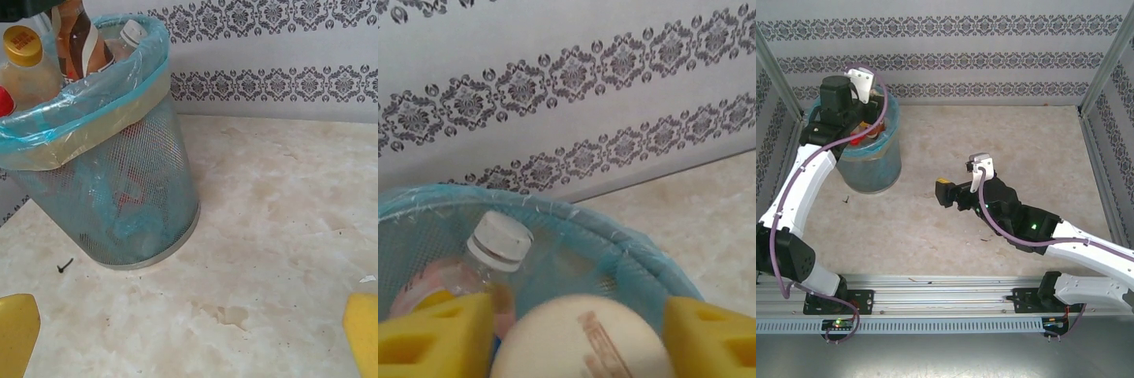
[INFO] the bottle at (581,357) separation from fingertips: 20mm
